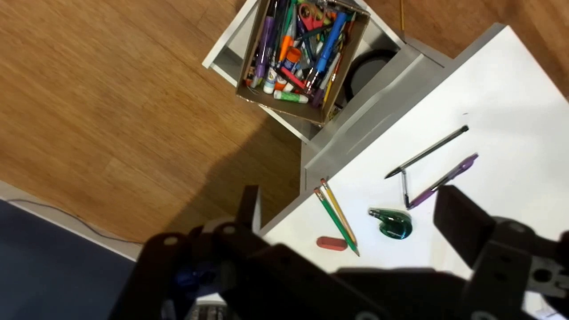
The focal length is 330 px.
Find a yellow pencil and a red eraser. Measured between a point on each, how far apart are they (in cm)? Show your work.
Yellow pencil: pixel (322, 180), depth: about 54.9 cm
Red eraser: pixel (332, 243), depth: about 61.5 cm
Gap across the image: about 12.6 cm
Depth gap = 61.5 - 54.9 = 6.6 cm
Straight-line distance = sqrt(gap across the image^2 + depth gap^2) = sqrt(12.6^2 + 6.6^2) = 14.2 cm
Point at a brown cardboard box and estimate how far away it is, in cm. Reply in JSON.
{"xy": [301, 110], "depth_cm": 72.3}
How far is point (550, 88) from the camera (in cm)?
46.0
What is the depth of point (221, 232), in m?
0.113
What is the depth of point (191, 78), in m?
1.231
